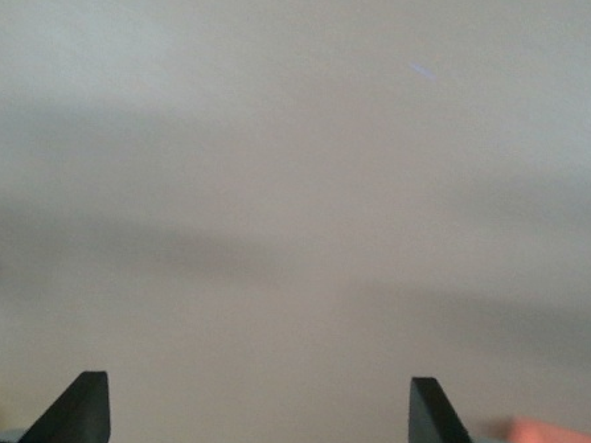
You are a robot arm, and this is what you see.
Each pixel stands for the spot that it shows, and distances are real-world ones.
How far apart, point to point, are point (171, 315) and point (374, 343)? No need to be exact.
Approximately 0.15 meters

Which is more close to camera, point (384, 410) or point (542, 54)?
Point (542, 54)

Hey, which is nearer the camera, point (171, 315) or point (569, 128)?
Point (569, 128)

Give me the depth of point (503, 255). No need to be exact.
Approximately 0.34 meters

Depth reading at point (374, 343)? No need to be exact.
Approximately 0.36 meters

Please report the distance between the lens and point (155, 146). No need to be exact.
Approximately 0.36 meters

